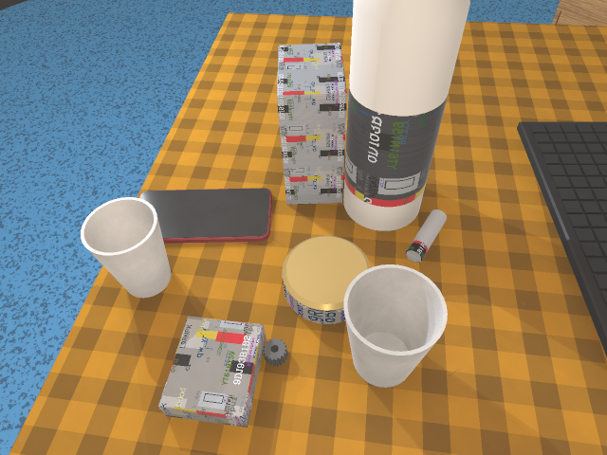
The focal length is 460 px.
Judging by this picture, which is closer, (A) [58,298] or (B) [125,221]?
(B) [125,221]

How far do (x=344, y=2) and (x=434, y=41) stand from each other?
2.276 m

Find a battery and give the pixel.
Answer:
(426,236)

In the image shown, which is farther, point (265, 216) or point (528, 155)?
point (528, 155)

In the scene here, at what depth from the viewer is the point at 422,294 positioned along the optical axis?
366mm

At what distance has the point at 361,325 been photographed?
405 mm

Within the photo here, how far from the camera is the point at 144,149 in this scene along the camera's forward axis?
1.695 m

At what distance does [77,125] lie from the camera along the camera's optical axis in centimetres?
179.7

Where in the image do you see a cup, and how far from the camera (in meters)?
(392, 321), 0.412 meters

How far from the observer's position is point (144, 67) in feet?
6.697

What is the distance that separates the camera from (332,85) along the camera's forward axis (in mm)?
426

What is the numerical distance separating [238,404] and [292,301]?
105 mm

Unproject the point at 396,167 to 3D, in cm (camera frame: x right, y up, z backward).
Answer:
(8.8, 5.7, -43.1)

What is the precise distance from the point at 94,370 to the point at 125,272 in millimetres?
93

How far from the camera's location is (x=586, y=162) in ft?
1.765

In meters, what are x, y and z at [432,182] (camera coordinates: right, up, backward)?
(0.154, 0.054, -0.550)

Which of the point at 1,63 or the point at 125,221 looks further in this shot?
the point at 1,63

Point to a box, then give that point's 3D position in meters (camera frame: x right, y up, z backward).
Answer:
[214,372], at (-0.074, -0.121, -0.384)

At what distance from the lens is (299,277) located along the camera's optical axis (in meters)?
0.430

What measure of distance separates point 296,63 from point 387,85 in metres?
0.123
